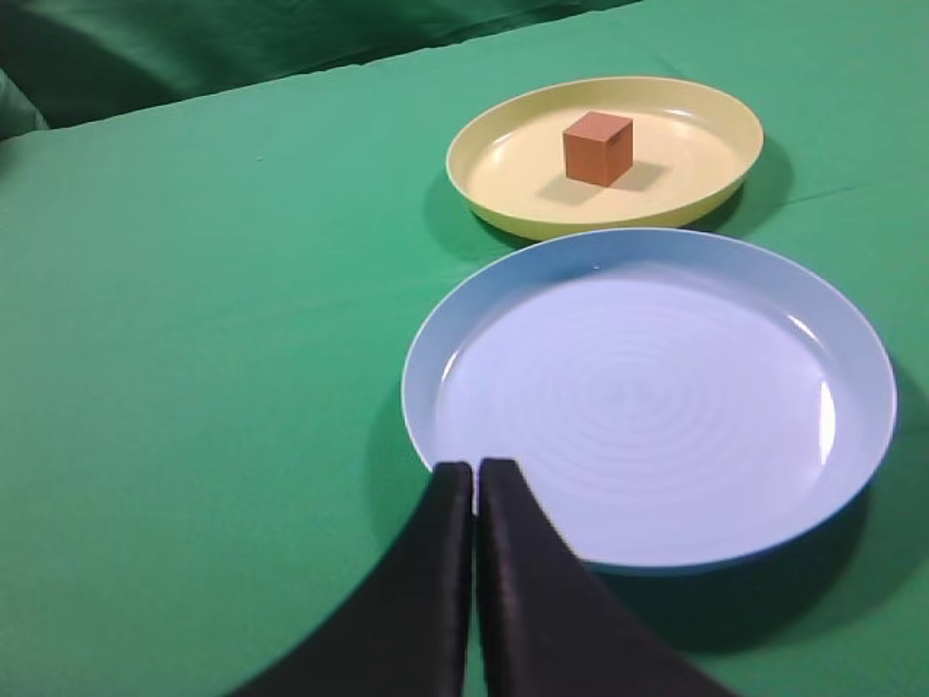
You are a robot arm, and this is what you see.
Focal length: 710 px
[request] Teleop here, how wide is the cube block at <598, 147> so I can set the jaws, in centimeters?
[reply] Close to 4.3 cm.
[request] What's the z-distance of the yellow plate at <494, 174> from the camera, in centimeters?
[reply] 48.9 cm.
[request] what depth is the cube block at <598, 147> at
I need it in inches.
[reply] Estimated at 17.4 in.
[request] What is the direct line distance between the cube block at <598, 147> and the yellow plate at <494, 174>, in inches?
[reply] Estimated: 3.1 in.
